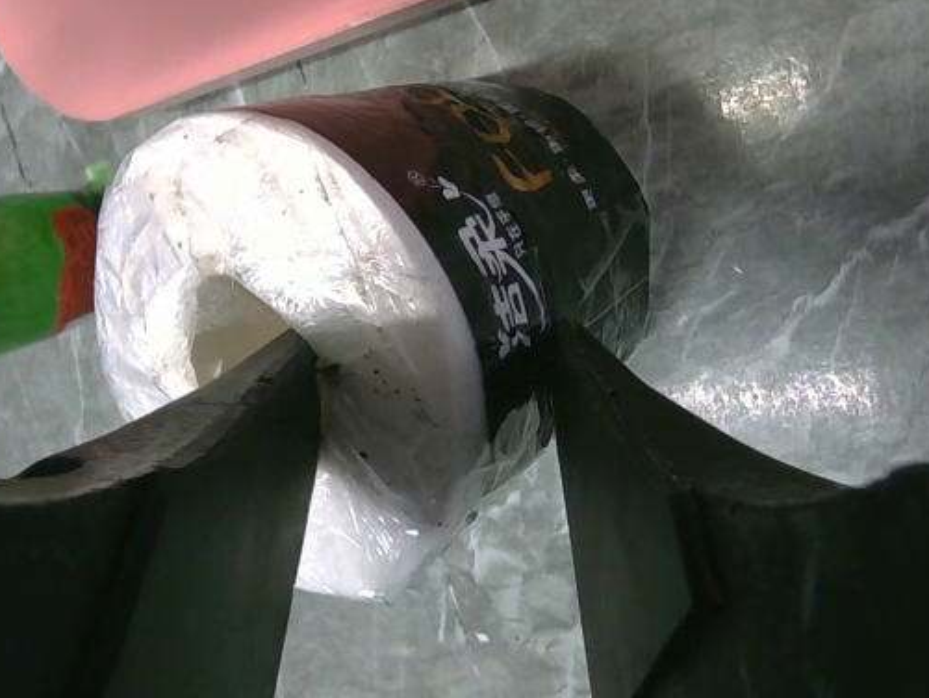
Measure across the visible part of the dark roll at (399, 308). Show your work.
Actual size ≈ 9.0 cm
Edge pixels: (203, 114), (543, 450)
Size in the image = √((543 − 203)² + (450 − 114)²) = 478 px
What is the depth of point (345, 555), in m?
0.13
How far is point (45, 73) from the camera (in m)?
0.30
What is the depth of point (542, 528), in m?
0.24
